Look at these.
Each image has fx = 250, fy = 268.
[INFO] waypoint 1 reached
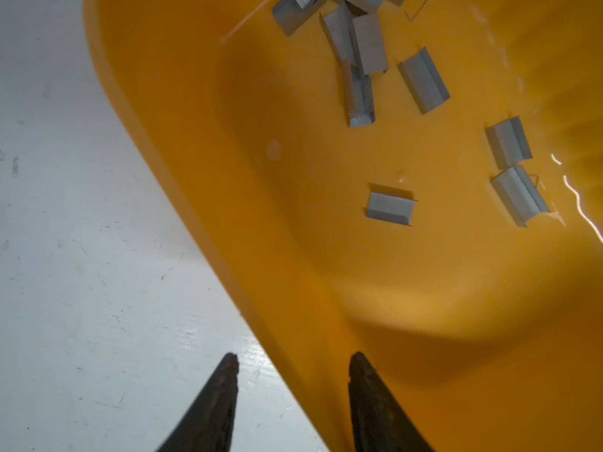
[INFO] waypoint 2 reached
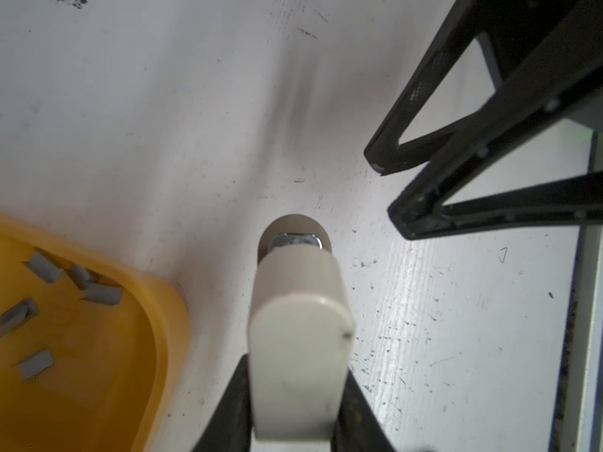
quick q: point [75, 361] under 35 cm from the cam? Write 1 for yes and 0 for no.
1
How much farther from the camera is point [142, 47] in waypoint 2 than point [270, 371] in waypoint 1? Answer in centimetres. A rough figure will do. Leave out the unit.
6
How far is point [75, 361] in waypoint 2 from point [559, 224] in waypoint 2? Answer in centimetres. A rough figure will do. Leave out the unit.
28
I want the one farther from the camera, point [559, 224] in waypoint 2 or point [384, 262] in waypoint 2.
point [384, 262] in waypoint 2
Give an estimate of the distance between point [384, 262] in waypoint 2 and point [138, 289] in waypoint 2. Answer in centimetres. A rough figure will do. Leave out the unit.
17
